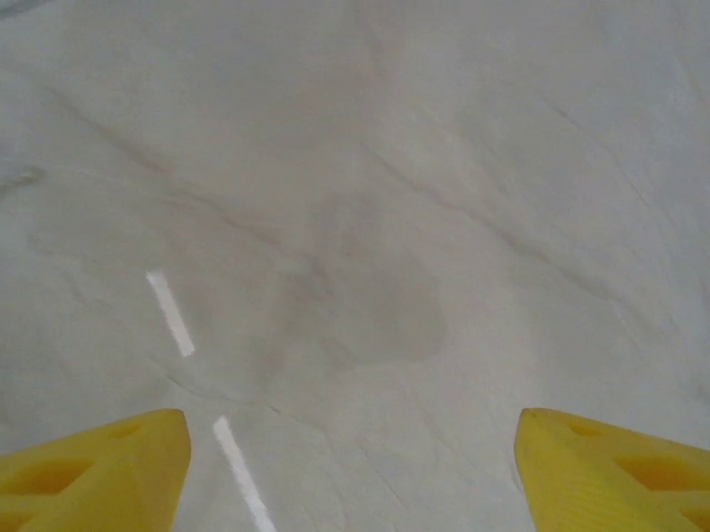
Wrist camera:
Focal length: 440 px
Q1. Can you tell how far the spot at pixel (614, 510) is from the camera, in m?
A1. around 0.061 m

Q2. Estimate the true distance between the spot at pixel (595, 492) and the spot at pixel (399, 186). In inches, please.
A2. around 4.7 in

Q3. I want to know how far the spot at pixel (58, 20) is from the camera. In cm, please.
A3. around 15.6 cm

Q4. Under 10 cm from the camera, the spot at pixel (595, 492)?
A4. yes

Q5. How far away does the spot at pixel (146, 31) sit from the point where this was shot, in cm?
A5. around 15.7 cm

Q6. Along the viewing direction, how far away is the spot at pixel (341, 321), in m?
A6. around 0.169 m

